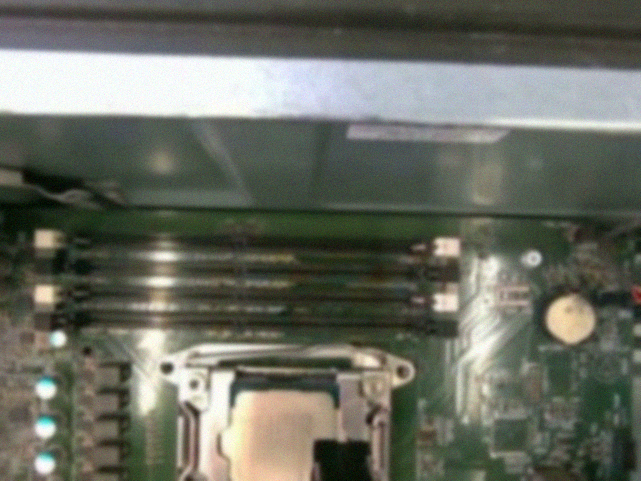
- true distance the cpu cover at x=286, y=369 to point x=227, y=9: 157 mm
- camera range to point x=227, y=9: 53 mm
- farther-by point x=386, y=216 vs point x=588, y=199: 41 mm
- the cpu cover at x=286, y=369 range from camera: 192 mm
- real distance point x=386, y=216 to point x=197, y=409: 107 mm
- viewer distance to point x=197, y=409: 193 mm
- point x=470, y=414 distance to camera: 201 mm
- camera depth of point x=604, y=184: 139 mm
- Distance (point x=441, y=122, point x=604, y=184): 105 mm
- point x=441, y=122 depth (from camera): 55 mm
